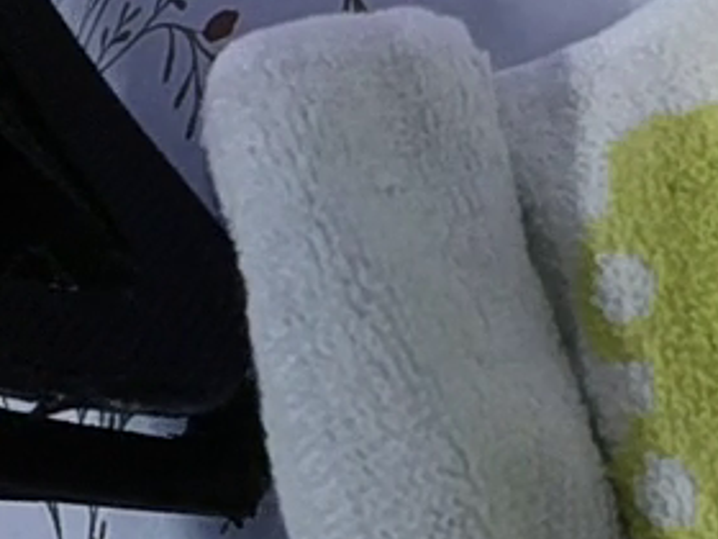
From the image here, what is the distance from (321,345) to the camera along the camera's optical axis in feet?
0.276

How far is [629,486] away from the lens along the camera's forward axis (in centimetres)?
9.2

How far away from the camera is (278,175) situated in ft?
0.291

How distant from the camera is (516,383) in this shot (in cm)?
8.9

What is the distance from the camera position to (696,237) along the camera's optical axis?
92mm

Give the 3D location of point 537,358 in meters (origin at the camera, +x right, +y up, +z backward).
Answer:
(0.019, -0.010, -0.093)

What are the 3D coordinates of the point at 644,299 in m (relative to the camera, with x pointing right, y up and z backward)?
(0.032, -0.003, -0.095)

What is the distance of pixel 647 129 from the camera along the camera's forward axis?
0.097 m

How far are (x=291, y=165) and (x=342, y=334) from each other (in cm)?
1.8

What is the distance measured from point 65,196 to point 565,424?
0.221 feet

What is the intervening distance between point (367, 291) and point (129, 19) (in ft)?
0.518

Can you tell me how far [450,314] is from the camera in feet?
0.290

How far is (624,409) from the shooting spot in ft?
0.310

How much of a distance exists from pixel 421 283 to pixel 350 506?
0.023 metres

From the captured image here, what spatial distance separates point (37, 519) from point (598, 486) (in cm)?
15.1

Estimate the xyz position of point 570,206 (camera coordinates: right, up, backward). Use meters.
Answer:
(0.025, 0.008, -0.102)

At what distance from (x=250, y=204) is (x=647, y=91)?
0.048 metres

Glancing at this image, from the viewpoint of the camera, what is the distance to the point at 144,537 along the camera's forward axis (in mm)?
163
